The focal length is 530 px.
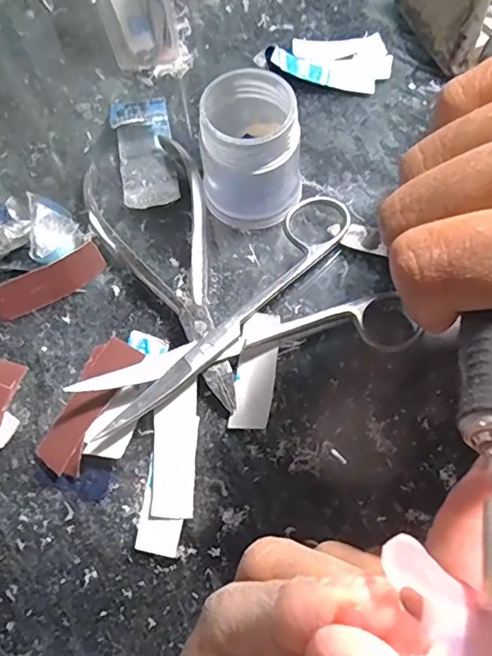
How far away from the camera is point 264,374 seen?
20.6 centimetres

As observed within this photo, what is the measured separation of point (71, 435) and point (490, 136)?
167mm

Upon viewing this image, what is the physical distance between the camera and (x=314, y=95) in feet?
0.859

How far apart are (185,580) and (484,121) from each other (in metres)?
0.167

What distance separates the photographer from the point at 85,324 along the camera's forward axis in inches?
8.71

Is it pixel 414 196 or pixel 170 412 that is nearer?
pixel 414 196

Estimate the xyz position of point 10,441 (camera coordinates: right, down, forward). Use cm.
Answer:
(-9.0, 4.4, 20.3)

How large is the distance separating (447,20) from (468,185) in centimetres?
18.8

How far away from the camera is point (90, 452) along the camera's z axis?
0.193m

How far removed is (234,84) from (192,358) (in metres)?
0.110

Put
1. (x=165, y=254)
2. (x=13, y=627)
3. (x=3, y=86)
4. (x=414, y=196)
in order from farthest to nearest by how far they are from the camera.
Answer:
(x=3, y=86) > (x=165, y=254) > (x=13, y=627) > (x=414, y=196)

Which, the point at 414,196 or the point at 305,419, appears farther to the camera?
the point at 305,419

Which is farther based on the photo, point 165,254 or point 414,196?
point 165,254

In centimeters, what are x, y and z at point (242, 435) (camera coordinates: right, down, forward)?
(-0.1, 4.1, 20.1)

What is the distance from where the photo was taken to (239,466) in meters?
0.198

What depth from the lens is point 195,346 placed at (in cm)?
20.0

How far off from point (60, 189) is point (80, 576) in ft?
0.546

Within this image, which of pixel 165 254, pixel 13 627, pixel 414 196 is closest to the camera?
pixel 414 196

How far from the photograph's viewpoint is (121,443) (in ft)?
0.639

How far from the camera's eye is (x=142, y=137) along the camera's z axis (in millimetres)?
255

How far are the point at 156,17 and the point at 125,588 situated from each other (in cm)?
25.5

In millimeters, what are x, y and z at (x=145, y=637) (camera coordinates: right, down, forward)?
(-34, 105, 178)

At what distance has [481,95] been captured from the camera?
0.422ft
